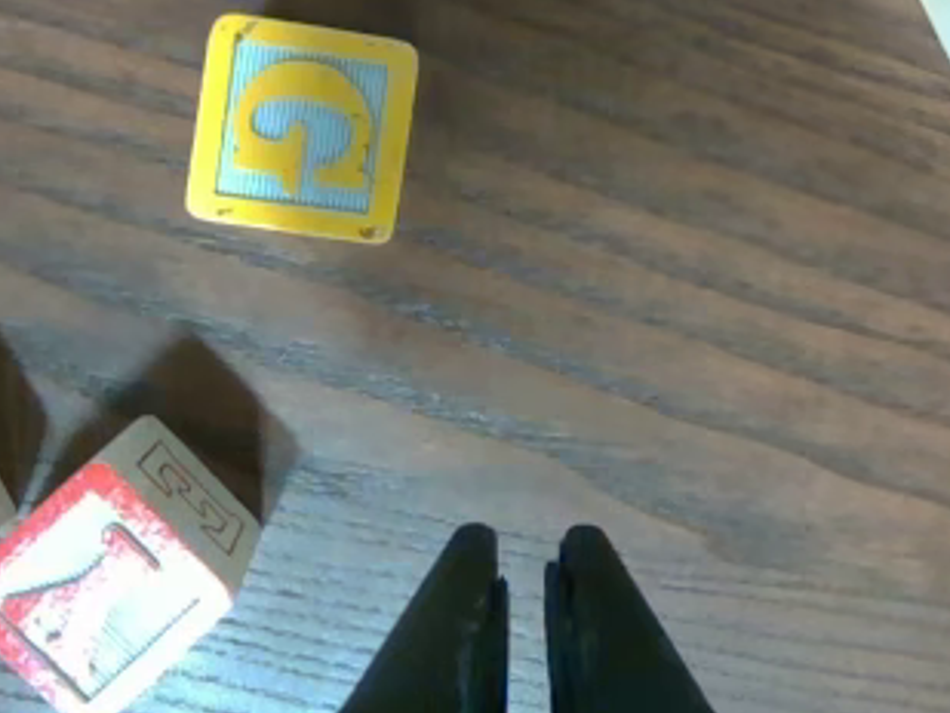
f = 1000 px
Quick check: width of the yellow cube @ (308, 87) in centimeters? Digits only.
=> 3
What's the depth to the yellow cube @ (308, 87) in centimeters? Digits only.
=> 14
